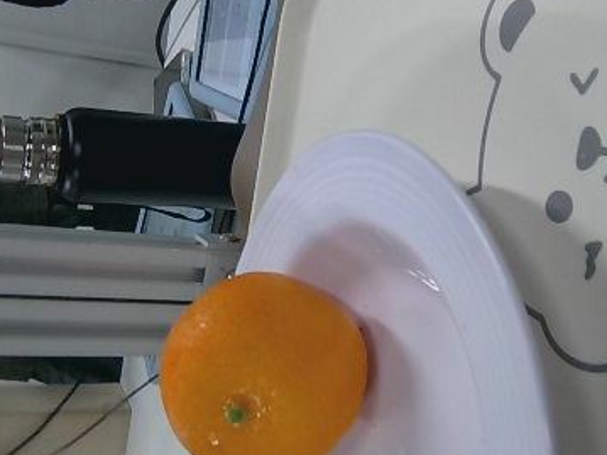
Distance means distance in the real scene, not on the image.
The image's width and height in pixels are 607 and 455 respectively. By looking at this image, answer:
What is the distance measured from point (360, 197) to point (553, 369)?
0.266 feet

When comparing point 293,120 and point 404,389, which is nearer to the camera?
point 404,389

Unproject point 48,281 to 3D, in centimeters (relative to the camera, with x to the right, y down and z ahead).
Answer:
(-12.5, 2.6, 39.1)

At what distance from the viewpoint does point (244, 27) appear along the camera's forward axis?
0.713 m

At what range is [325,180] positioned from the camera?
27.1cm

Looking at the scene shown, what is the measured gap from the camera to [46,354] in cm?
39.6

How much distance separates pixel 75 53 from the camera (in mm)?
2318

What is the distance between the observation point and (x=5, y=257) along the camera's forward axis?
38.2 centimetres

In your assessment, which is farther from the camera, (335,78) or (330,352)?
(335,78)

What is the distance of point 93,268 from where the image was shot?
0.400 metres

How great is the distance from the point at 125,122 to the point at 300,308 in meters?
0.358

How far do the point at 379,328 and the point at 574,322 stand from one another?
0.274ft

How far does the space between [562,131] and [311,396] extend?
11.7 centimetres

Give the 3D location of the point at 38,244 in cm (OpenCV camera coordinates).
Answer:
(-12.9, 0.8, 38.8)

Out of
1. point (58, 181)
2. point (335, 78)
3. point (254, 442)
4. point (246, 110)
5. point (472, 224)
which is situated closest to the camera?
point (472, 224)

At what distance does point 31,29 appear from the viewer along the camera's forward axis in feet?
7.439

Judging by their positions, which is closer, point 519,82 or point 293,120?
point 519,82

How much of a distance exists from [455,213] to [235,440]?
0.111 m

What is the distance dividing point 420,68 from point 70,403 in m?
0.908

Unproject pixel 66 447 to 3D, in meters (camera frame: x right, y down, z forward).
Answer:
(-0.314, 0.292, 1.064)

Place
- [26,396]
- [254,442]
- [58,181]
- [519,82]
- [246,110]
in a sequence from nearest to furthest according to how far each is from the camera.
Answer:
1. [519,82]
2. [254,442]
3. [58,181]
4. [246,110]
5. [26,396]

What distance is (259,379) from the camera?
25.3 centimetres

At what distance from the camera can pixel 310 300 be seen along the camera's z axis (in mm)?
271
